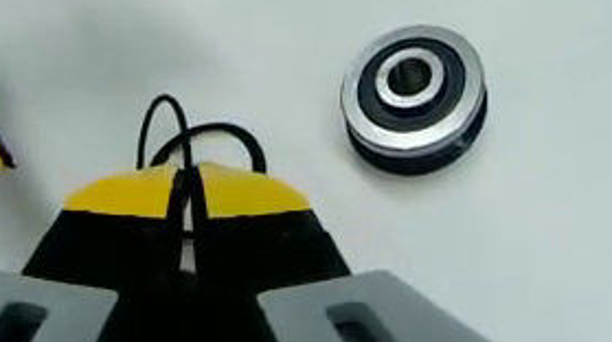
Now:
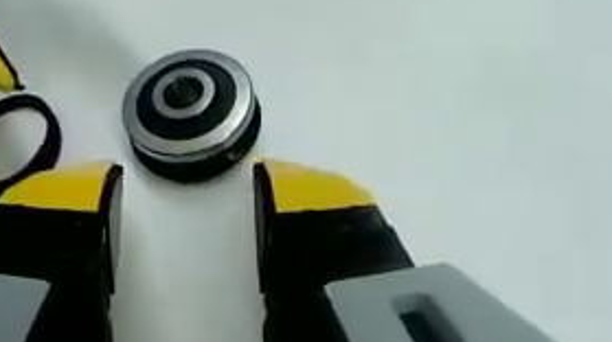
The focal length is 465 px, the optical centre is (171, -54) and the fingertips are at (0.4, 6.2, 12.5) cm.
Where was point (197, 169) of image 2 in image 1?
[425, 162]
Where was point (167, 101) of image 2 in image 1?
[393, 89]
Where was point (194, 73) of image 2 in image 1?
[419, 54]
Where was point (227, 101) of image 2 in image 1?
[456, 86]
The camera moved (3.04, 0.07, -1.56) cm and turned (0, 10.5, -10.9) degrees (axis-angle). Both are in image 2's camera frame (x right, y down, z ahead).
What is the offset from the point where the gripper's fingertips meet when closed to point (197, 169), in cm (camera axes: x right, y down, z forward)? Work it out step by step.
Same point in image 1: (425, 162)
Lens distortion: too large to triangulate
Estimated depth ≈ 12.5 cm
Right of the camera ≈ 0.8 cm
Down from the camera ≈ 6.6 cm
Offset = (right, down, depth) - fingertips = (0.8, 6.6, 12.5) - (0.4, 6.2, 12.5) = (0.4, 0.4, 0.0) cm
Is that point where the fingertips would close? yes
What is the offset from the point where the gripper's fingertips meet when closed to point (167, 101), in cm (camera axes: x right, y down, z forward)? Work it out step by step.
Same point in image 1: (393, 89)
Lens distortion: too large to triangulate
Estimated depth ≈ 13.6 cm
Right of the camera ≈ -0.1 cm
Down from the camera ≈ 4.7 cm
Offset = (right, down, depth) - fingertips = (-0.1, 4.7, 13.6) - (0.4, 6.2, 12.5) = (-0.5, -1.5, 1.1) cm
Is that point where the fingertips would close? maybe
